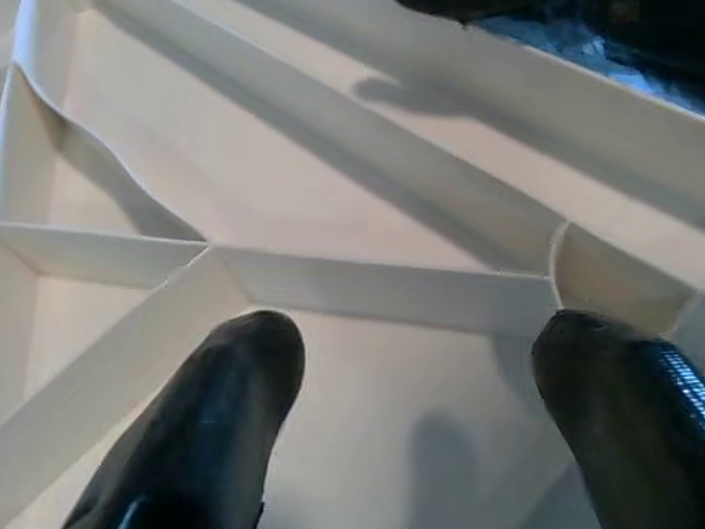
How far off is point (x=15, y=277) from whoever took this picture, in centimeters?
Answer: 19.6 cm.
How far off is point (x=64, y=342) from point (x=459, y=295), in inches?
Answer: 5.2 in.
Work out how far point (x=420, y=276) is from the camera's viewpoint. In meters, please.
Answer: 0.155 m.
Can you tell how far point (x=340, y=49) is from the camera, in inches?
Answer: 9.5 in.
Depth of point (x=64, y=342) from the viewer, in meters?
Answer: 0.189 m.
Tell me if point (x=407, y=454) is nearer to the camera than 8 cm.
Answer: No.
